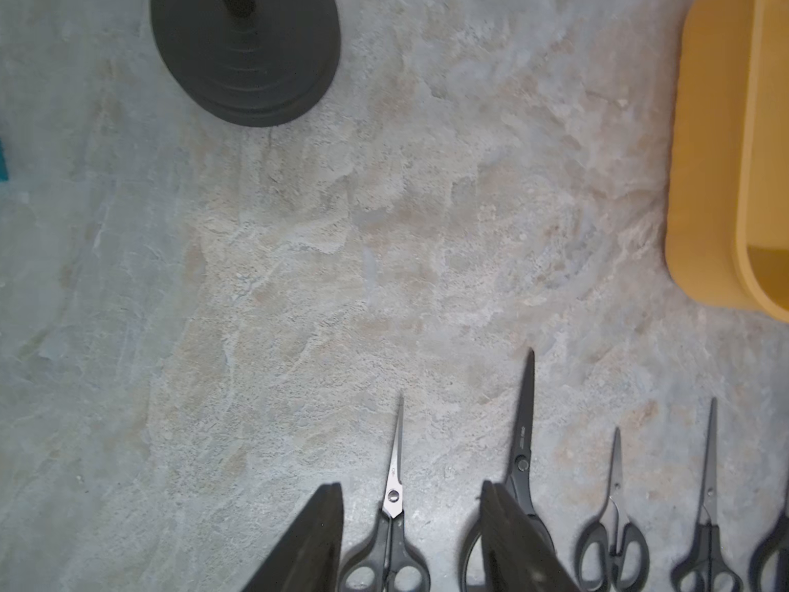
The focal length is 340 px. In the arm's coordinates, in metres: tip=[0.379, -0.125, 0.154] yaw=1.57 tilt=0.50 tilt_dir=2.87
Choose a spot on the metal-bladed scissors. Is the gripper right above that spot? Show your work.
Metal-bladed scissors: at (384, 554)
Where the gripper would land: (389, 373)
Gap right in the picture ~ -0.004 m
Gap up in the picture ~ -0.113 m
Picture right, in the arm's axes = (cos(yaw), sin(yaw)) = (cos(1.57), sin(1.57)) = (0.001, 1.000)
Picture up, in the arm's axes = (-sin(yaw), cos(yaw)) = (-1.000, 0.001)
Move = gap right * picture right + gap up * picture up = -0.004 * (0.001, 1.000) + (-0.113) * (-1.000, 0.001) = (0.113, -0.004) m
New position = tip + move = (0.379, -0.125) + (0.113, -0.004) = (0.492, -0.129) m
Distance to move = sqrt(0.113**2 + (-0.004)**2) = 0.113 m
Lined up (within 0.02 m)? 0.113 >= 0.02, so no
